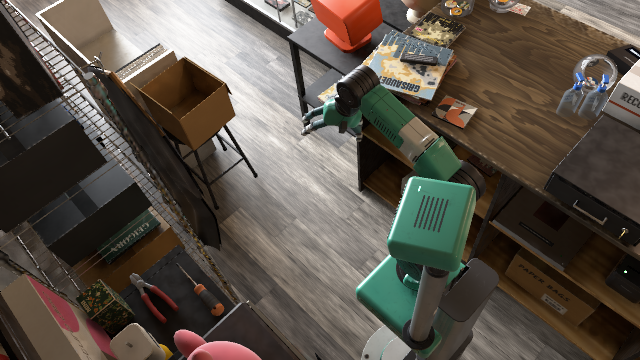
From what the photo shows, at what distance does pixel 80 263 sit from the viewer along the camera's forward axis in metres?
1.673

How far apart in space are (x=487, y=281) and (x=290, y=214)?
5.796 feet

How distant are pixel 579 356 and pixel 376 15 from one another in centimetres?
193.9

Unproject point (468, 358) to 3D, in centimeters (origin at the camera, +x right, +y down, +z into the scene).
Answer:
(73.5, 88.4, 242.8)

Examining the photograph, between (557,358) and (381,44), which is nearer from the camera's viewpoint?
(381,44)

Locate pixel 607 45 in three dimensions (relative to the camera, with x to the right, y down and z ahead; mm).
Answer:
(1256, -588, 2142)

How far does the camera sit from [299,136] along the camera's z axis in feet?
10.804

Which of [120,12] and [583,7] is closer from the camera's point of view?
[583,7]

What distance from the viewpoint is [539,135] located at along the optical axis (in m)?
1.911

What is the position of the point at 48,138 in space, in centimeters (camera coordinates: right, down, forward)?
(-64.8, -9.9, 117.0)

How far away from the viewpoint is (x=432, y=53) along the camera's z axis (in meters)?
2.149

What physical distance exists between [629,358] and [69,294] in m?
2.301

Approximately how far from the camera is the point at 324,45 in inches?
103.16

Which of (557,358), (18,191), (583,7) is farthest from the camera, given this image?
(583,7)

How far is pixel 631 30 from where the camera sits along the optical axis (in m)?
3.569

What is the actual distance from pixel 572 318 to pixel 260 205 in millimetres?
1785

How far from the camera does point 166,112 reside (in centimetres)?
238.2

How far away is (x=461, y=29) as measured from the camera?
2.260 m

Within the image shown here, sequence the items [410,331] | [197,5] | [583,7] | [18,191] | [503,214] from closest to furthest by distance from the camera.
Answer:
[18,191], [410,331], [503,214], [583,7], [197,5]

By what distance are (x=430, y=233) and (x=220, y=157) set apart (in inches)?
102.45

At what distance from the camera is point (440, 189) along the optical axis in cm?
84.7

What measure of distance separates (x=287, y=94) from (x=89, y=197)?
2.202m

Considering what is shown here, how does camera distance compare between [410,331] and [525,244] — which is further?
[525,244]
